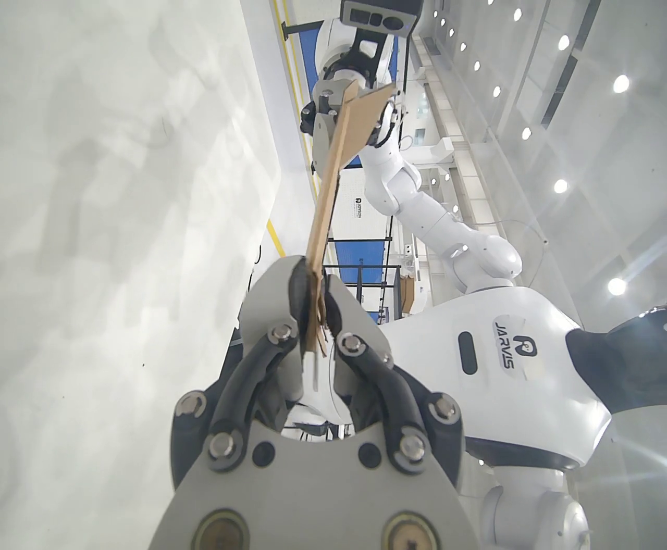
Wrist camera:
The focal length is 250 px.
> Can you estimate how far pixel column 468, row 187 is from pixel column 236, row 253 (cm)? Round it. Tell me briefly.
Approximately 606 cm.
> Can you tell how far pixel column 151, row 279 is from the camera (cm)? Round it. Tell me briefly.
Approximately 27 cm.
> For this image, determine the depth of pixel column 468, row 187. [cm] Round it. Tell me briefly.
It's 516 cm away.
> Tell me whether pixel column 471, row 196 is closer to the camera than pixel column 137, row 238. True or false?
False.
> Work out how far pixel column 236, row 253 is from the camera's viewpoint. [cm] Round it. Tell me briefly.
Roughly 46 cm from the viewpoint.
